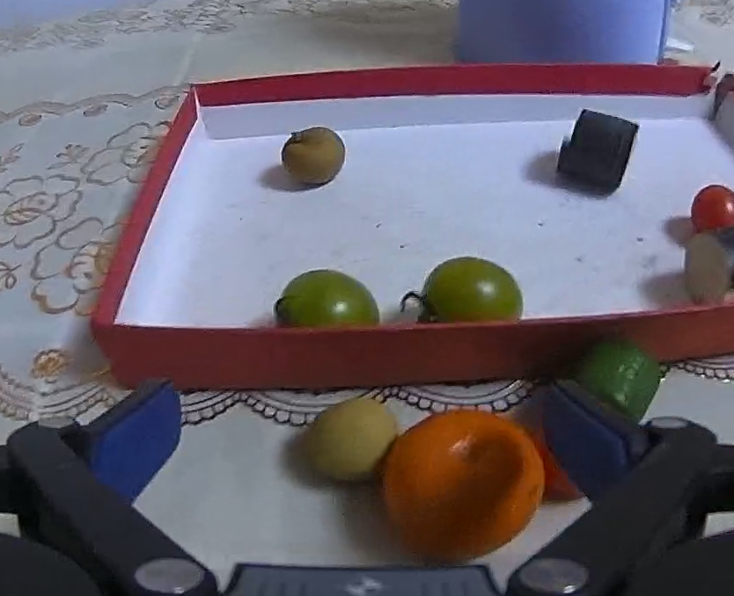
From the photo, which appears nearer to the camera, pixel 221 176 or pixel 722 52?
pixel 221 176

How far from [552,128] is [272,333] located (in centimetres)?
22.3

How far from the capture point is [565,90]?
1.134 ft

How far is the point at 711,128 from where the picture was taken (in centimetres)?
34.6

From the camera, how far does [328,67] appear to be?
43.0 centimetres

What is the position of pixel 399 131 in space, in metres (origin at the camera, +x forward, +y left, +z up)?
(0.350, -0.018, 0.091)

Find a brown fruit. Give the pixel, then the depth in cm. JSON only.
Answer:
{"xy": [312, 157], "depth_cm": 30.2}

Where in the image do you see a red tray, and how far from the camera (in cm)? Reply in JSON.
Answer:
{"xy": [500, 359], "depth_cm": 21.2}

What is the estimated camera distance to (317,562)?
17.8 cm

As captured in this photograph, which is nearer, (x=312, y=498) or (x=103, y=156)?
(x=312, y=498)

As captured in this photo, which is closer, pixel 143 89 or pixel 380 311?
pixel 380 311

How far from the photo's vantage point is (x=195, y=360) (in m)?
0.213

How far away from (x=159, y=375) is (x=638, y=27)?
1.187ft

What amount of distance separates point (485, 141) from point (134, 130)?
211mm

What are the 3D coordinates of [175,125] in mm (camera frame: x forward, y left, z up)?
(311, 96, 85)

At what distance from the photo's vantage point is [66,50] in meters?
0.509

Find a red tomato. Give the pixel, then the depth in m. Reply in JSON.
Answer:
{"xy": [717, 207], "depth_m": 0.260}

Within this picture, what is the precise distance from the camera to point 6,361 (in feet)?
0.783

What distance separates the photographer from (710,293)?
231 mm

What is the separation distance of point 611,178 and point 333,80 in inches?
6.17
